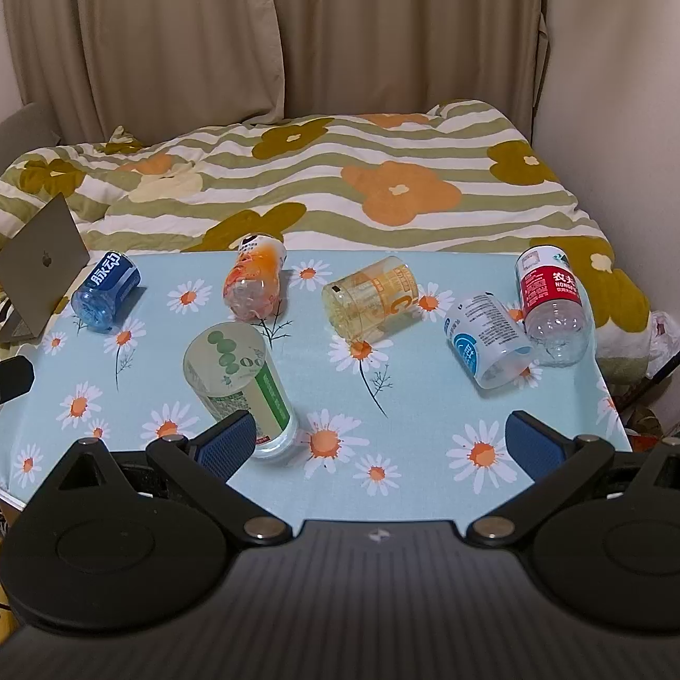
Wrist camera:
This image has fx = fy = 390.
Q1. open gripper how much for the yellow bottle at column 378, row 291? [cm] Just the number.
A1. 5.3

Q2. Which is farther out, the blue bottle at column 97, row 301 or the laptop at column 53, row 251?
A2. laptop

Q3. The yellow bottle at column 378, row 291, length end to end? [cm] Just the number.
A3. 9.3

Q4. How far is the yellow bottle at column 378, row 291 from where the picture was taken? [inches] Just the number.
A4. 14.3

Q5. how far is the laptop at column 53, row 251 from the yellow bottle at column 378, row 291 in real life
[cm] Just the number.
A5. 82.7

